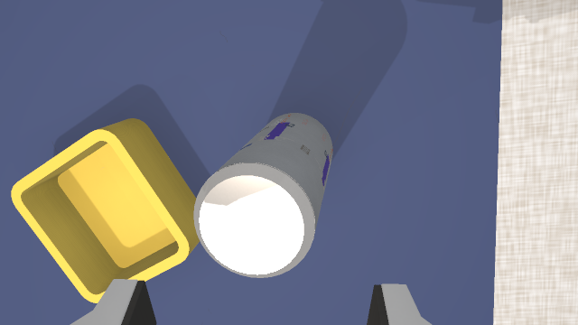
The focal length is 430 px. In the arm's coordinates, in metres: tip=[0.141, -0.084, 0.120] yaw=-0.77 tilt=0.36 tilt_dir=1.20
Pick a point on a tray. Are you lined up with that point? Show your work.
Tray: pixel (110, 208)
Where the gripper would land: (281, 247)
Offset right in the picture ~ -0.161 m
Offset up in the picture ~ -0.048 m (measured in the arm's xy plane; from this camera angle, the point appears above the landing spot)
Picture right, in the arm's axes = (cos(yaw), sin(yaw)) = (cos(-0.77), sin(-0.77)) = (0.718, -0.696)
Picture up, in the arm's axes = (-sin(yaw), cos(yaw)) = (0.696, 0.718)
Move = offset right * picture right + offset up * picture up = -0.161 * (0.718, -0.696) + (-0.048) * (0.696, 0.718) = (-0.149, 0.078) m
Goal = tip + move = (0.141, -0.084) + (-0.149, 0.078) = (-0.008, -0.006) m
Length of the move = sqrt((-0.149)**2 + 0.078**2) = 0.168 m
Lined up (within 0.02 m)? 0.168 >= 0.02, so no
